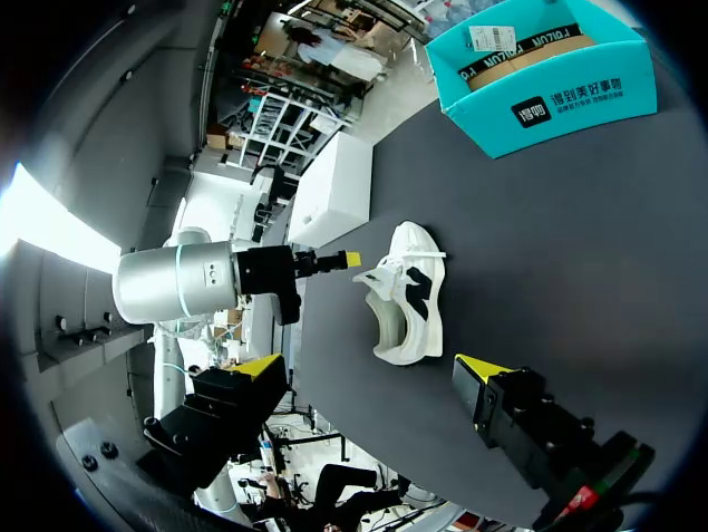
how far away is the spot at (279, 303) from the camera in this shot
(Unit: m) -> 0.311 metres
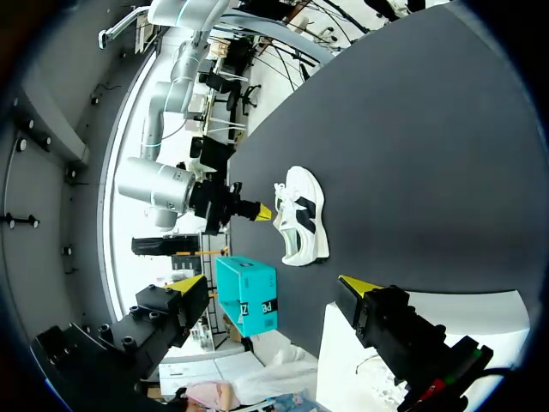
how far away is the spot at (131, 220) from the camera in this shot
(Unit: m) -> 2.640 metres
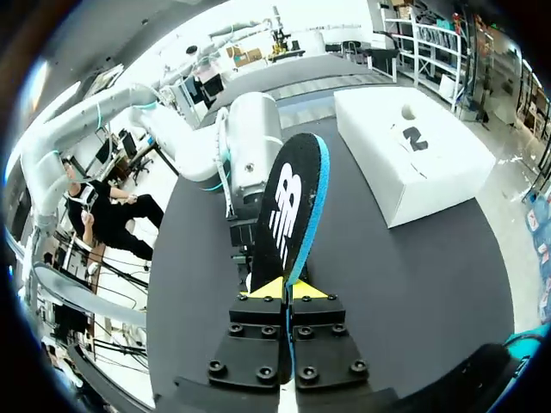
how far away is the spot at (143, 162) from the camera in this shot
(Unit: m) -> 3.182 metres
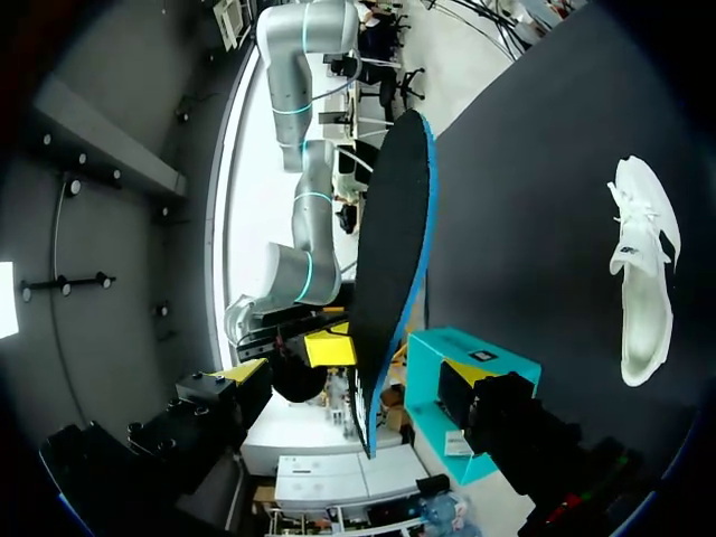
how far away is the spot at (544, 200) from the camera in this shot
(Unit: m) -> 0.342 metres
